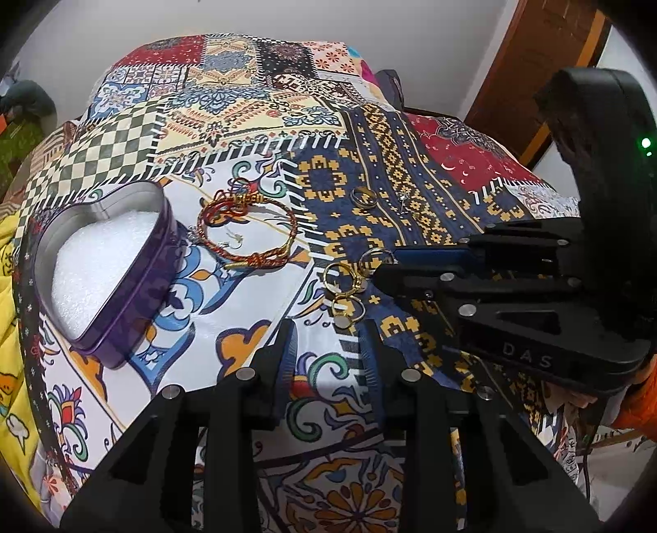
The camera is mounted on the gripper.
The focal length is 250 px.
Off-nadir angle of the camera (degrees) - 37 deg
